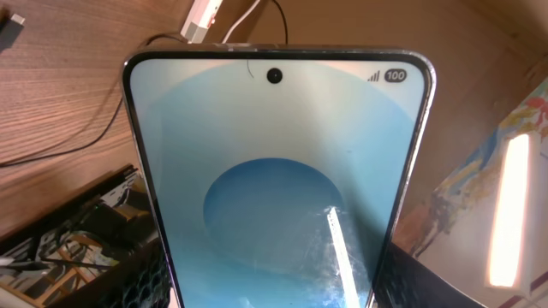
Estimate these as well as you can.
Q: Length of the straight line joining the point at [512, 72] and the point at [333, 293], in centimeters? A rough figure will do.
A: 96 cm
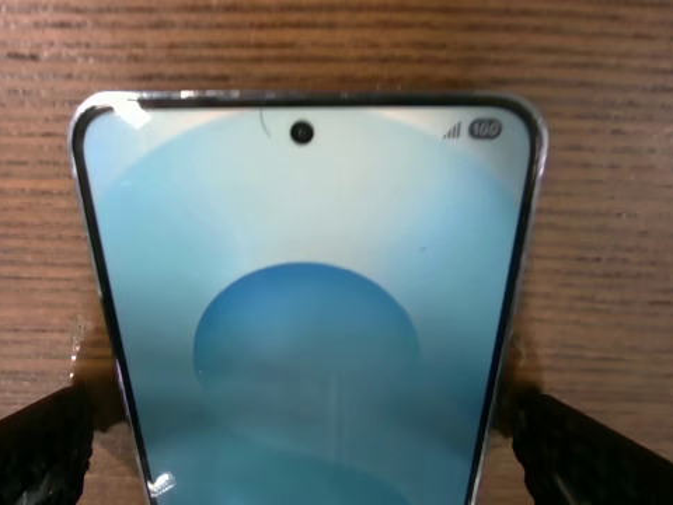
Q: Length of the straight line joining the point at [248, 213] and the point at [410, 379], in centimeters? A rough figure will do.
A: 4 cm
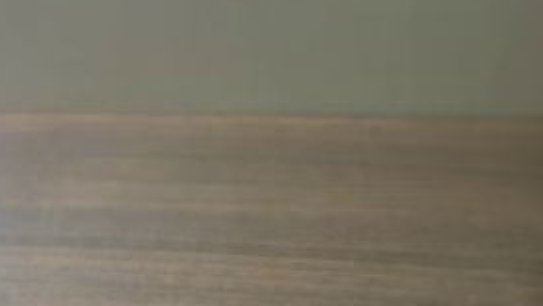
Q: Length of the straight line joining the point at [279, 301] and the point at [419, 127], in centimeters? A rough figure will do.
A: 28 cm
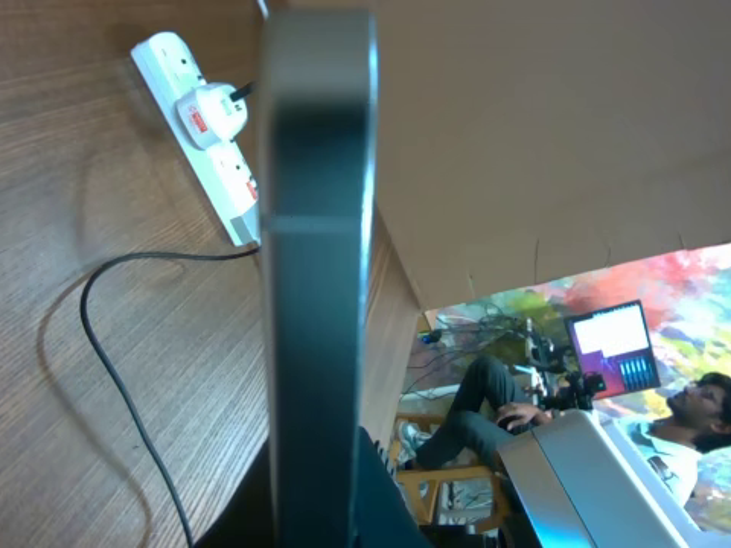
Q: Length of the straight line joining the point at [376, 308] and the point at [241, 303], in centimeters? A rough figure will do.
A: 34 cm
